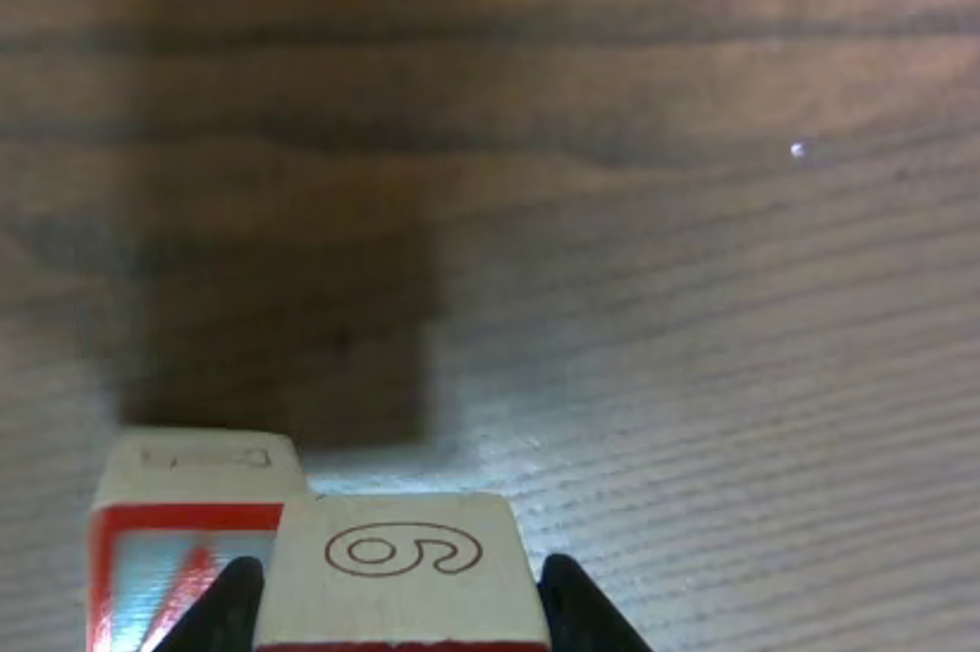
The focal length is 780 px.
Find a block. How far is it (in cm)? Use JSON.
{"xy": [397, 638], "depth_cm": 7.5}
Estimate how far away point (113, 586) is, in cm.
10.5
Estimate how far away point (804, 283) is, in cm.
13.7
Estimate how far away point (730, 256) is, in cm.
13.5
